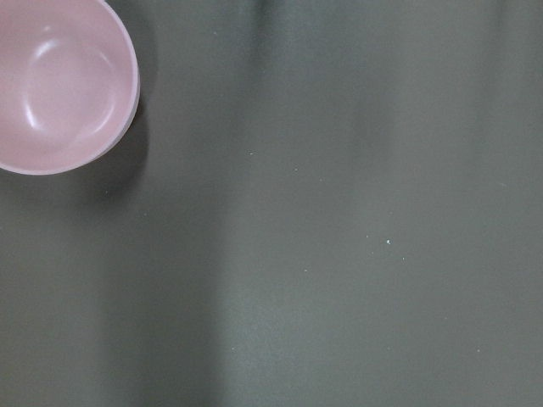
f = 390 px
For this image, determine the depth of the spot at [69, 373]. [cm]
32.2 centimetres.

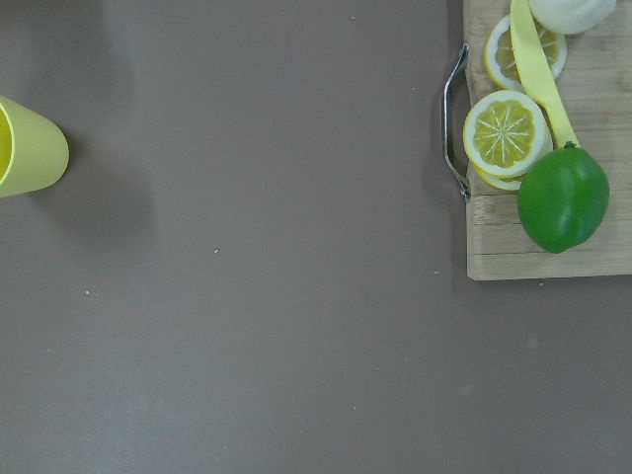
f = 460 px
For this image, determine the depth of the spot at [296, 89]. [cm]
35.1 centimetres.

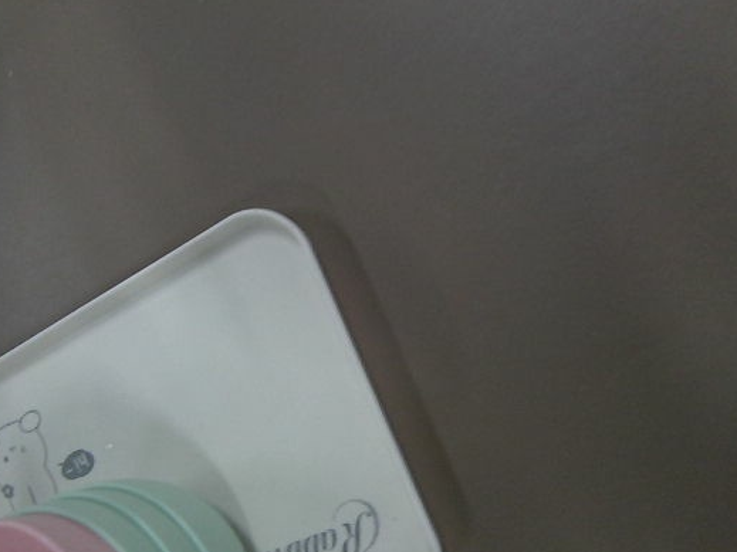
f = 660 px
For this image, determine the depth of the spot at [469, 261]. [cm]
30.7 centimetres.

